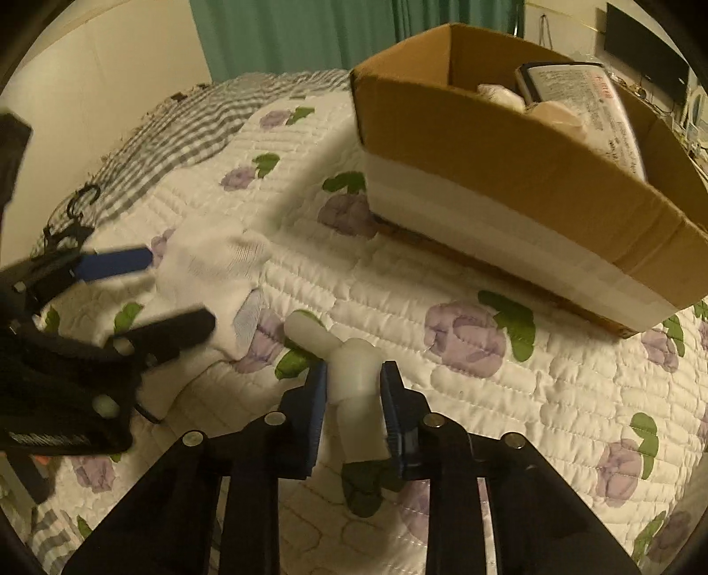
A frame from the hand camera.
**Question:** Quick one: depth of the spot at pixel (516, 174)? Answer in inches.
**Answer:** 3.2 inches

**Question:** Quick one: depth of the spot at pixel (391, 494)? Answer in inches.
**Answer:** 3.8 inches

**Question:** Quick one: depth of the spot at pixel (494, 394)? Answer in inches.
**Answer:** 4.5 inches

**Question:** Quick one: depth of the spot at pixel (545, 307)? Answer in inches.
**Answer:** 5.3 inches

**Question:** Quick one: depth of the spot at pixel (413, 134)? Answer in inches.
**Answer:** 3.7 inches

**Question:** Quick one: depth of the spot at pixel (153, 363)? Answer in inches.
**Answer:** 3.2 inches

